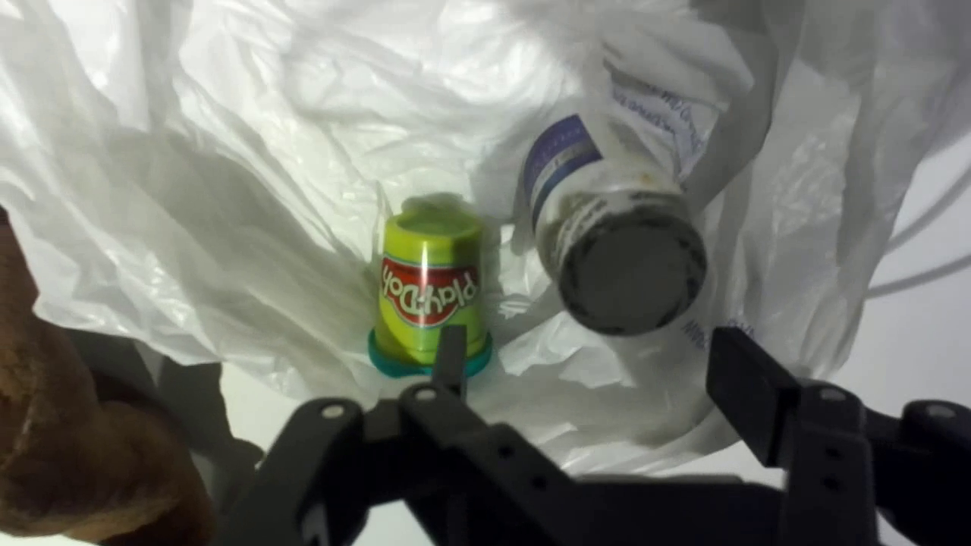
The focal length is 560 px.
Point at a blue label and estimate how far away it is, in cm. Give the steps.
Pixel: (564, 150)
Endpoints: (525, 193), (587, 130)
Size in the image = √((587 - 525)² + (193 - 130)²) = 88 px
Real size ≈ 2.8 cm
Depth = focal length · real size / size in the image = 560 · 2.8 / 88 = 17.8 cm
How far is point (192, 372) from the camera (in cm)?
26.6
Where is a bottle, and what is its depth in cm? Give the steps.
Pixel: (618, 240)
Endpoints: (539, 252), (683, 193)
Size in the image = √((683 - 539)² + (252 - 193)²) = 156 px
Real size ≈ 4.2 cm
Depth = focal length · real size / size in the image = 560 · 4.2 / 156 = 15.1 cm
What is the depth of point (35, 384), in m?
0.20
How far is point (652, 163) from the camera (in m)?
0.16
